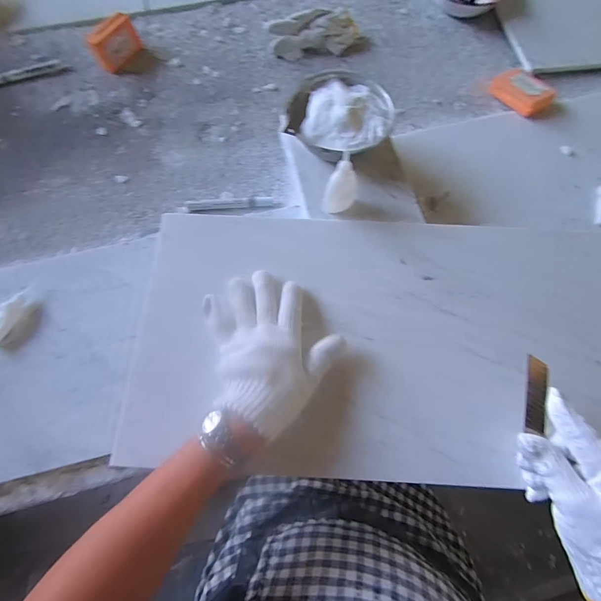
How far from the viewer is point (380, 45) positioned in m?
0.690

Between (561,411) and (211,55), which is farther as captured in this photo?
(211,55)

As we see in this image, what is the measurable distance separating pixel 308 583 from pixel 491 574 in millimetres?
1186

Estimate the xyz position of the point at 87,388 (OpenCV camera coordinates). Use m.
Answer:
(-0.287, 0.119, 0.460)

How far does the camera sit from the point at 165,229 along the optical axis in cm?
43.9

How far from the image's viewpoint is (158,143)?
0.610 metres

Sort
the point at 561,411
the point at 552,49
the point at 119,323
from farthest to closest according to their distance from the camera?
the point at 552,49 → the point at 119,323 → the point at 561,411

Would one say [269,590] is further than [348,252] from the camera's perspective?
No

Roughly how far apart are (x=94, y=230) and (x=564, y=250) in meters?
0.678

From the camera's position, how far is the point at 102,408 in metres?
0.449

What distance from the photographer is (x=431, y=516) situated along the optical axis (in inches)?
20.46

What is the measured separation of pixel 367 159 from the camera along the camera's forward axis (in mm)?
479

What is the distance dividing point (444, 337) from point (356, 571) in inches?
10.28

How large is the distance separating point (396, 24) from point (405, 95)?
0.655ft

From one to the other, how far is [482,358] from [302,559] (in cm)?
29.1

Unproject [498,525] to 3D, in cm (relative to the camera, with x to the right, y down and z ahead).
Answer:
(65.7, 74.6, 112.9)

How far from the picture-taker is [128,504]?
279 millimetres

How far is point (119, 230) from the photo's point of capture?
1.810 ft

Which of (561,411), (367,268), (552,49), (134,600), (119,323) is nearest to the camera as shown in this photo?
(134,600)

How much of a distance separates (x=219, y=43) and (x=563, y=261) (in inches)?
28.60

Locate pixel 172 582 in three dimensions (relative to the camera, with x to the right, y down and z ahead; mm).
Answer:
(-192, 424, 512)

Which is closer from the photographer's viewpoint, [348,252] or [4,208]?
[348,252]

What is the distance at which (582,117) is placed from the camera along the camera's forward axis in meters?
0.629
